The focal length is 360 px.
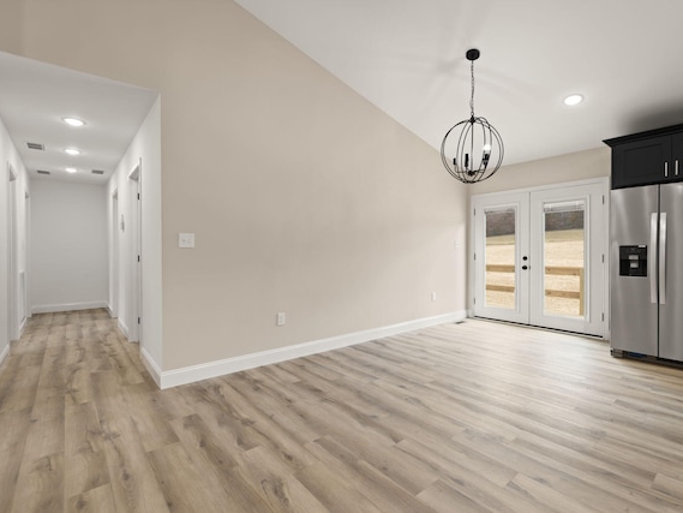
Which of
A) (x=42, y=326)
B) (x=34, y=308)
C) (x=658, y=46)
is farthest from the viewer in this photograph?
(x=34, y=308)

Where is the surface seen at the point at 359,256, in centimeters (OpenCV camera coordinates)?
(24, 0, 460)

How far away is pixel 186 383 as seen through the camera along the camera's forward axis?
10.5 feet

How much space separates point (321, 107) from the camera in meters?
4.20

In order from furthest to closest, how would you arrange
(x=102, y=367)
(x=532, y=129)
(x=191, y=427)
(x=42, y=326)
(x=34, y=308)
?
1. (x=34, y=308)
2. (x=42, y=326)
3. (x=532, y=129)
4. (x=102, y=367)
5. (x=191, y=427)

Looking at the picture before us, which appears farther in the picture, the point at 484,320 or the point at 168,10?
the point at 484,320

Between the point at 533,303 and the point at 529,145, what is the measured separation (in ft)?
7.64

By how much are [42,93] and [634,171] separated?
584 centimetres

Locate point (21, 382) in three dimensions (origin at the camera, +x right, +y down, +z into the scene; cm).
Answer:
(-286, 112, 326)

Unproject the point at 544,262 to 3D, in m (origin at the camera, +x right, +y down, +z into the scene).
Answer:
(3.02, 0.09, 5.25)

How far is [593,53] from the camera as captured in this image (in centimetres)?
325

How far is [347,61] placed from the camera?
407 centimetres

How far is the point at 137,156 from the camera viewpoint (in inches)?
161

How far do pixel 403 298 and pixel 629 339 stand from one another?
2.63 metres

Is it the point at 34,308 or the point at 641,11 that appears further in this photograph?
the point at 34,308

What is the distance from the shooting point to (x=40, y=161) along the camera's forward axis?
5.45 m

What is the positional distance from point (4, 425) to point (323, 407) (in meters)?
2.16

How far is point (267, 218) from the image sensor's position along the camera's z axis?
148 inches

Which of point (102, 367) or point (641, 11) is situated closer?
point (641, 11)

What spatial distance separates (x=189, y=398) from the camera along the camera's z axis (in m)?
2.91

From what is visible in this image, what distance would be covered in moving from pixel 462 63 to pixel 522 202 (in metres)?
2.63

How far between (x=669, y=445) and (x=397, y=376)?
1919mm

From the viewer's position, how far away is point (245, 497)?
1.73 m
